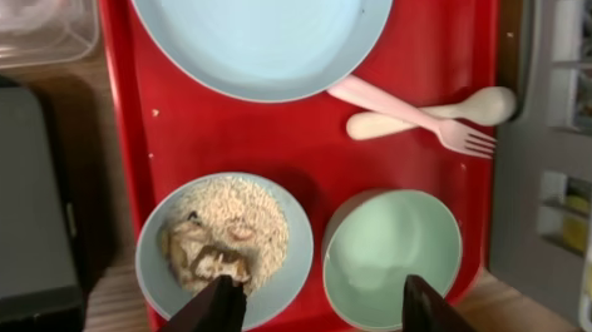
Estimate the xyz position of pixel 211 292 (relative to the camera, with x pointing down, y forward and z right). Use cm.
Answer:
(2.5, 8.4, -1.7)

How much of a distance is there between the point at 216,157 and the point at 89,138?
0.286 ft

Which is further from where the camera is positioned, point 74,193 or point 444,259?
point 444,259

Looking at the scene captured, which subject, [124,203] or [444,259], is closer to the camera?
[124,203]

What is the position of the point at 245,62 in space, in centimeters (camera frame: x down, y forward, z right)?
(-7.6, 29.9, -3.7)

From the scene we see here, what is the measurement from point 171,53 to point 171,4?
0.04m

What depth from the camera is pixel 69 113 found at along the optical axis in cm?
28.6

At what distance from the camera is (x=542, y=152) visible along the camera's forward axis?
32.0 cm

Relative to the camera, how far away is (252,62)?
30.0cm

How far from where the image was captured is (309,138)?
32.5 cm

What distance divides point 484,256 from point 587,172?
139 millimetres

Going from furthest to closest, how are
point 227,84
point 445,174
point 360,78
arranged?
point 445,174 → point 360,78 → point 227,84

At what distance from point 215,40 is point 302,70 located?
0.07m

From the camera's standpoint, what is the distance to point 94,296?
1.050 feet

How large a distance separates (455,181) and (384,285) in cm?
11.4

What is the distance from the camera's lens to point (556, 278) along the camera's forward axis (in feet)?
1.06

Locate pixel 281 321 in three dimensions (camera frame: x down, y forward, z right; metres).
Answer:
(0.133, 0.355, -0.012)

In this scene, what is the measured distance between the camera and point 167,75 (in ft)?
0.96

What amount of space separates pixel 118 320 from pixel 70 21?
8.74 inches

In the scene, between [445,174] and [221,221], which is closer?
[221,221]

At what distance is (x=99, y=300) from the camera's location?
322 millimetres

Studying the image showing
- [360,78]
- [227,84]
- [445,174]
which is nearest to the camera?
[227,84]

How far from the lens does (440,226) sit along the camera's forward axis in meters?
0.33
